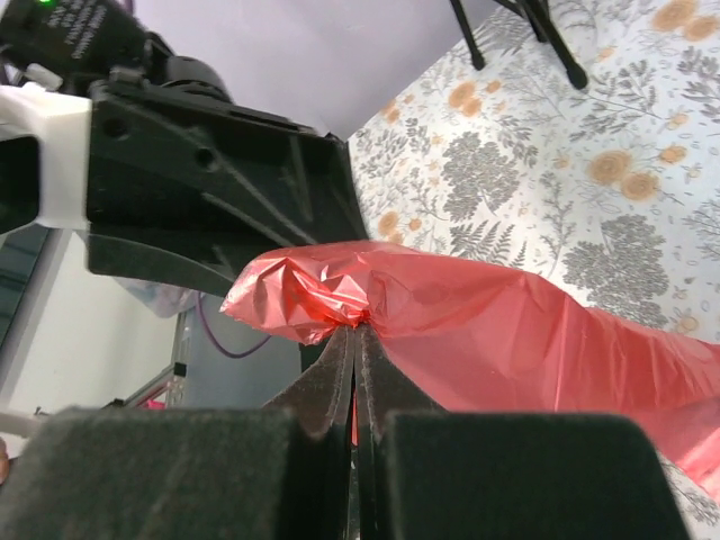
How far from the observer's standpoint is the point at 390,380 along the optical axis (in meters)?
0.094

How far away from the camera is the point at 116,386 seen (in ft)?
7.379

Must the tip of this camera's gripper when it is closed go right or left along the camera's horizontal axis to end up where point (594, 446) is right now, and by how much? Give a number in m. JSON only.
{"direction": "right", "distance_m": 0.019}

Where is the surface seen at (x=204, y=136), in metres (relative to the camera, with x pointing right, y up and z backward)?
(-0.060, 0.053, -0.168)

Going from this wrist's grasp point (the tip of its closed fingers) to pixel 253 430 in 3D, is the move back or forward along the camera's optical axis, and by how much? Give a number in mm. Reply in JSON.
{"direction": "back", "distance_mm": 116}

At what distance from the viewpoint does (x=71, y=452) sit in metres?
0.032

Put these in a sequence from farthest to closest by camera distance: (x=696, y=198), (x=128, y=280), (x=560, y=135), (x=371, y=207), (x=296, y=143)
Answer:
(x=128, y=280) → (x=371, y=207) → (x=560, y=135) → (x=696, y=198) → (x=296, y=143)

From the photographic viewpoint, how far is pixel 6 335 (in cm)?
203.8

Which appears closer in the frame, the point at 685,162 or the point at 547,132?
the point at 685,162

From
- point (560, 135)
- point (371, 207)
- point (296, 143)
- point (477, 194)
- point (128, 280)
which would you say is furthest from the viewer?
point (128, 280)

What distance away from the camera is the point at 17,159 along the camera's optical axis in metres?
0.163

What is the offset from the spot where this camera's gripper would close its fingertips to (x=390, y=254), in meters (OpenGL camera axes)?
(0.013, 0.027, -0.014)

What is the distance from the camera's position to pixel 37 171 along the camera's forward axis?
171 mm

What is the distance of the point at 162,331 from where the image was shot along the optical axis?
255.9 centimetres

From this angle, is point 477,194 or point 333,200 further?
point 477,194

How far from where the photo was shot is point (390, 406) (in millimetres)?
80

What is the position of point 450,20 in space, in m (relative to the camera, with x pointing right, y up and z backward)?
(0.149, 0.420, -0.725)

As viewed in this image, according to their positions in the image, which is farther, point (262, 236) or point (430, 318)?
point (262, 236)

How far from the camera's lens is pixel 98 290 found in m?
2.416

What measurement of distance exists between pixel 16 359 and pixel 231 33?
2.077 m

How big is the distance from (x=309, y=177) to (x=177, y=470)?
0.172 meters

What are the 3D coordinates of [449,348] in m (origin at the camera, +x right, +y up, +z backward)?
(0.033, -0.027, -0.162)

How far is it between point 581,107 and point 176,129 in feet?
1.595

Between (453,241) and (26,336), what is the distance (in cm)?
234.4

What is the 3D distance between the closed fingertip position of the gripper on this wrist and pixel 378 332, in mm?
8

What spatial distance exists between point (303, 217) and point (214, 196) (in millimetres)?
34

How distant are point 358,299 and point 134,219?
0.350 ft
